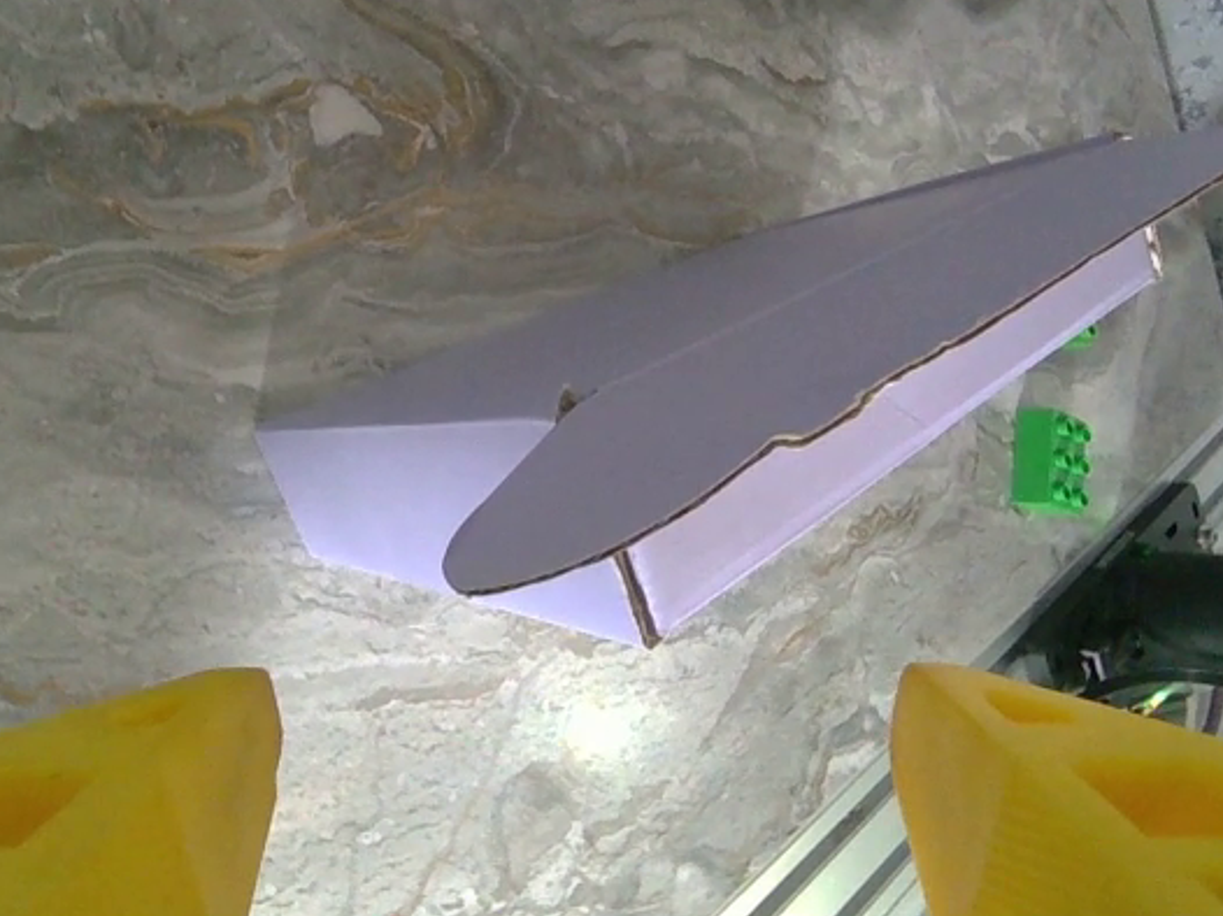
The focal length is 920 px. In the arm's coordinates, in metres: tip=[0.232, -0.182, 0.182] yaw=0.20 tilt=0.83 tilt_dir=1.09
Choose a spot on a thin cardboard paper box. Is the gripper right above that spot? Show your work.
Thin cardboard paper box: pixel (601, 461)
Spot straight below the gripper: (206, 604)
Error right in the image ≈ 0.017 m
Error up in the image ≈ 0.028 m
Image right, in the arm's axes = (cos(yaw), sin(yaw)) = (cos(0.20), sin(0.20)) = (0.980, 0.199)
Image up, in the arm's axes = (-sin(yaw), cos(yaw)) = (-0.199, 0.980)
Move = error right × image right + error up × image up = 0.017 × (0.980, 0.199) + 0.028 × (-0.199, 0.980) = (0.011, 0.031) m
Goal = tip + move = (0.232, -0.182) + (0.011, 0.031) = (0.243, -0.151) m
Distance to move = √(0.011² + 0.031²) = 0.033 m
Lined up (within 0.02 m)? 0.033 ≥ 0.02, so no
